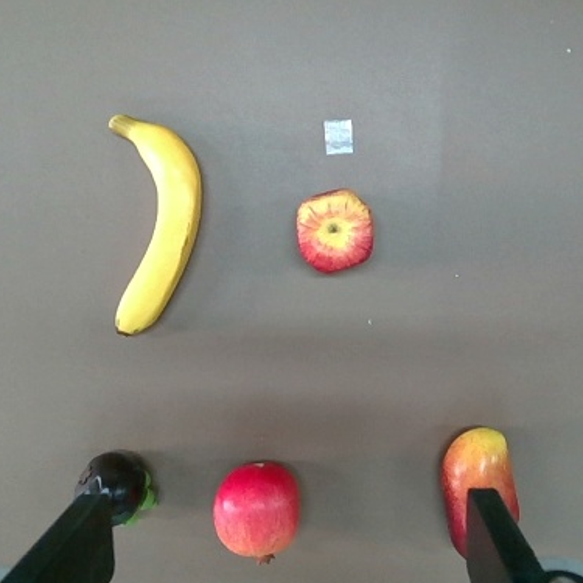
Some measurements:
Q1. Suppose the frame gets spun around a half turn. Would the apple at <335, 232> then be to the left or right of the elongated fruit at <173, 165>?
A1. Left

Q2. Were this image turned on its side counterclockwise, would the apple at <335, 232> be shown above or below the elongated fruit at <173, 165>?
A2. Above

